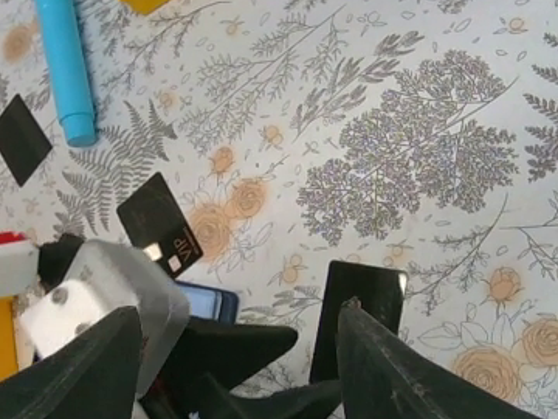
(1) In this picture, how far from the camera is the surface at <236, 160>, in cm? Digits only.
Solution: 46.3
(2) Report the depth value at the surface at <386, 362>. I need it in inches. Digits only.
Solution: 4.2
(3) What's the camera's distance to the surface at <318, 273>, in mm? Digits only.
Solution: 416
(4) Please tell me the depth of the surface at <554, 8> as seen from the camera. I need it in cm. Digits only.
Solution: 38.0
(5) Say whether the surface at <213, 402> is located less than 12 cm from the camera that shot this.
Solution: no
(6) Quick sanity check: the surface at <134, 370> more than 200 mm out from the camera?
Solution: no
